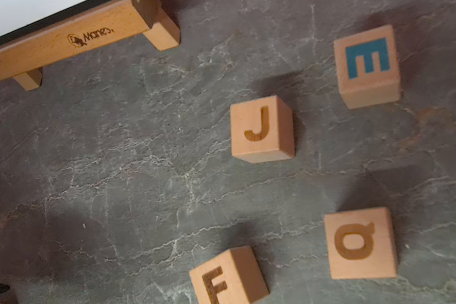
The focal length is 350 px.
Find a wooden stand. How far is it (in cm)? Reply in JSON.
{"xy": [134, 15], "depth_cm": 21.0}
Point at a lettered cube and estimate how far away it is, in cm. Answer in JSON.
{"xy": [357, 232], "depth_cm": 16.5}
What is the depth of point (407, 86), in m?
0.192
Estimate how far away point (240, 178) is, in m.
0.227
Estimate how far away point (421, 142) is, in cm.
18.5
